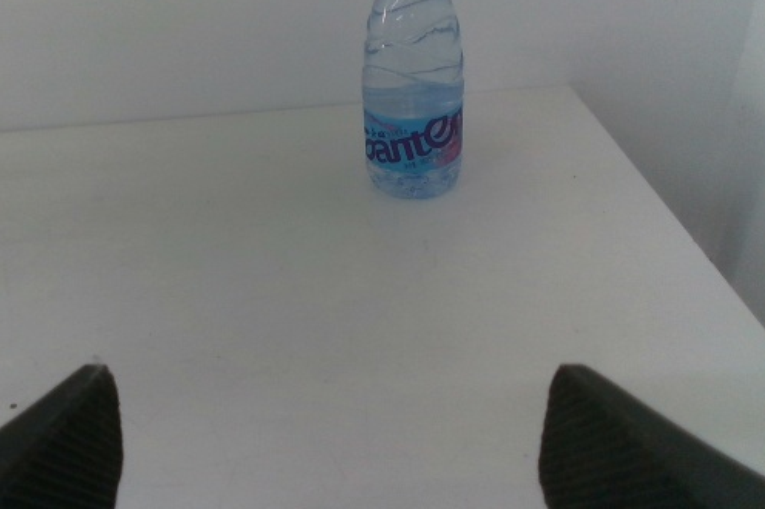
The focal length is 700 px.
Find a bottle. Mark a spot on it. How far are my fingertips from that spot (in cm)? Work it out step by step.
Where the fingertips would meet: pixel (327, 423), depth ≈ 11.9 cm
Bottle: pixel (412, 51), depth ≈ 41.9 cm
Forward = object depth − fingertip depth = 41.9 − 11.9 = 30.0 cm
Right of the fingertips ≈ 7.0 cm
Down from the fingertips ≈ -14.2 cm
Total distance = √(forward² + right² + down²) = √(30.0² + 7.0² + (-14.2)²) = 33.9 cm
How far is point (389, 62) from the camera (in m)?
0.43
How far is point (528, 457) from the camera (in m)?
0.29
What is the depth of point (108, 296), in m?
0.41
